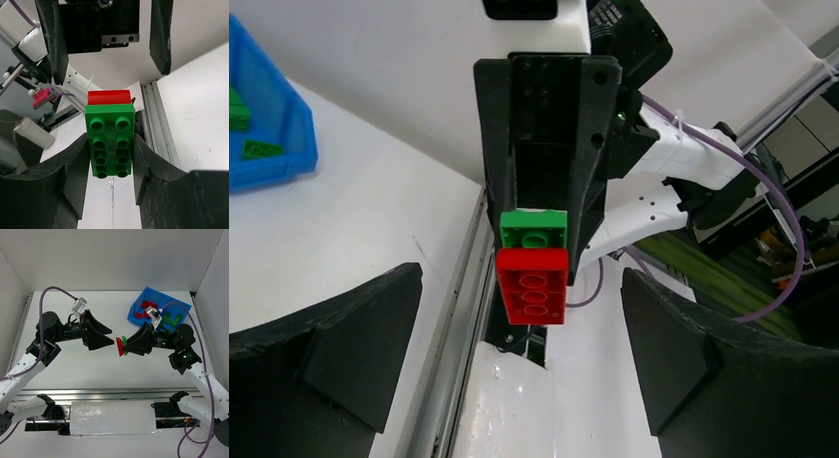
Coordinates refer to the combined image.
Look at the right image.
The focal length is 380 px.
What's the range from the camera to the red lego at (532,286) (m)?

Around 0.180 metres.

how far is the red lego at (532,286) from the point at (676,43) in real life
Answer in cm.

Around 59.6 centimetres.

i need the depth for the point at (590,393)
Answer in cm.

Around 63.9 centimetres.

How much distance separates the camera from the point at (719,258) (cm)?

Around 353.5 centimetres.

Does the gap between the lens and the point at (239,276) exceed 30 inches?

No.

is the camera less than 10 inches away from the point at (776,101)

No.

